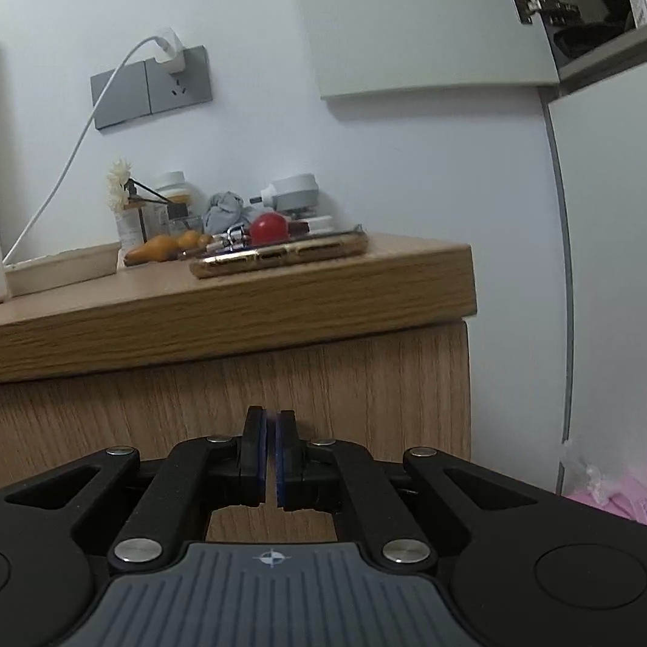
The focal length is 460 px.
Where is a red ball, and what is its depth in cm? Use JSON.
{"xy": [271, 227], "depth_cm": 38.8}
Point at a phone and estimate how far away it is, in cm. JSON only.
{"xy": [318, 246], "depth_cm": 16.2}
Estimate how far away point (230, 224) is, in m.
0.511
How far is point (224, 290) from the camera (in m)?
0.151
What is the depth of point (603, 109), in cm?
39.1
